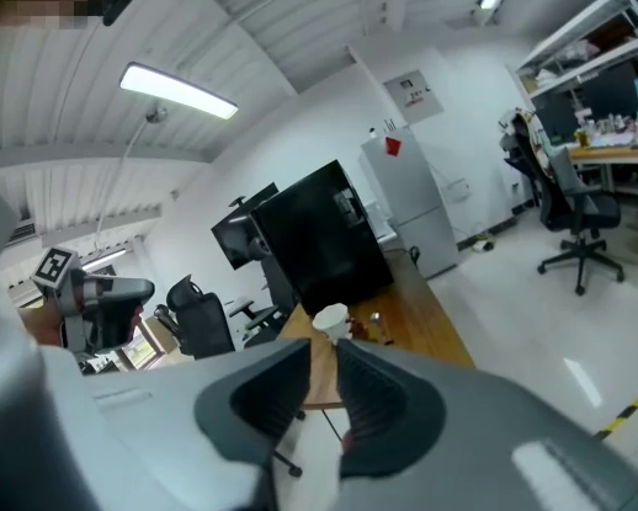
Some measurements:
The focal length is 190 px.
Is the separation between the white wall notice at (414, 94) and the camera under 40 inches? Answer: Nope
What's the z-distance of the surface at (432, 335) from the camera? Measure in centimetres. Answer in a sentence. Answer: The surface at (432, 335) sits 35.1 centimetres from the camera.
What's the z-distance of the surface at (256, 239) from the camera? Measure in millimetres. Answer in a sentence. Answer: Seen from the camera, the surface at (256, 239) lies at a depth of 1287 millimetres.
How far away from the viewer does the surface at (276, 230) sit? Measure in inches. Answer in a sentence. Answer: The surface at (276, 230) sits 25.5 inches from the camera.
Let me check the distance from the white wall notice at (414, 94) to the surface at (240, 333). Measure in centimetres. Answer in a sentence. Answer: Between the white wall notice at (414, 94) and the surface at (240, 333), the distance is 410.5 centimetres.
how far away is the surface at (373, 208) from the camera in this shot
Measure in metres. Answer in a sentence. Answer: From the lens, the surface at (373, 208) is about 1.204 metres away.
